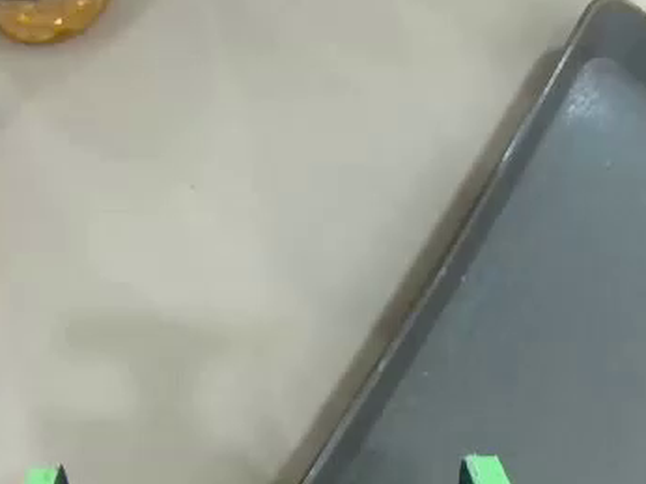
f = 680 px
which one closer to camera, the point at x=12, y=202 or the point at x=607, y=120? Use a full sentence.
Answer: Of the point at x=12, y=202 and the point at x=607, y=120, the camera is closer to the point at x=12, y=202.
how far away is the point at x=551, y=135 from the point at x=353, y=350
Use a full sentence.
Answer: From the point at x=353, y=350 to the point at x=551, y=135 it is 13.5 centimetres.
I want to know how far the point at x=353, y=350 is from the camera. Use a full sentence.
Answer: From where the picture was taken, the point at x=353, y=350 is about 25.8 centimetres away.
Of the point at x=626, y=264 and the point at x=47, y=275, which one is farther from the camera? Use a full sentence.
Answer: Of the two, the point at x=47, y=275 and the point at x=626, y=264, the farther is the point at x=626, y=264.
